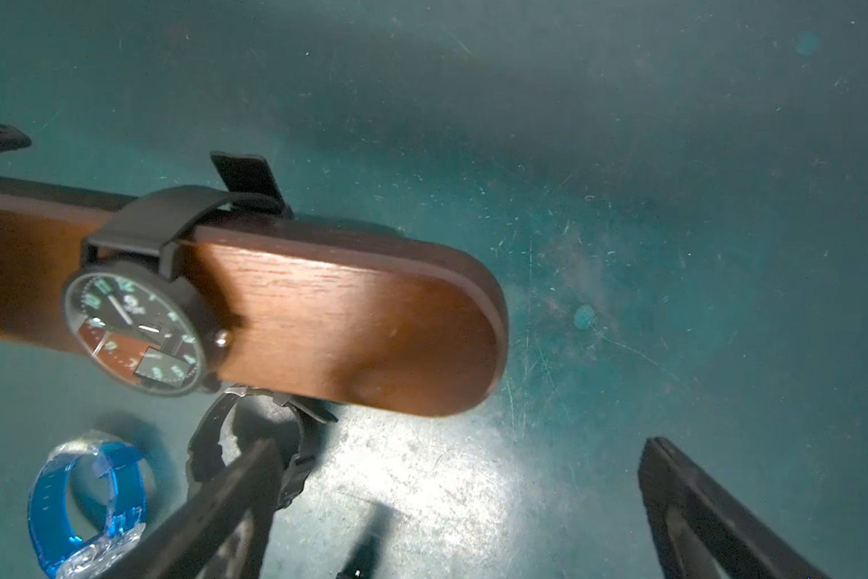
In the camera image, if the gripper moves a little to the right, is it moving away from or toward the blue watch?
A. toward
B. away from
B
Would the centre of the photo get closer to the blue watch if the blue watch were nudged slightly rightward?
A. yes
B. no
A
